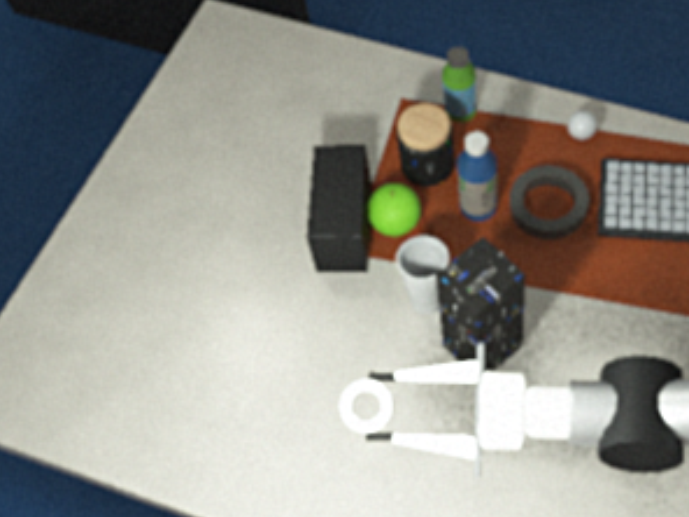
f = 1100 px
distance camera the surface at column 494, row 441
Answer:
Roughly 106 cm.
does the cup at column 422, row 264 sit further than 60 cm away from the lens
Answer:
Yes.
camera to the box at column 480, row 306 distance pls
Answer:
Roughly 128 cm.
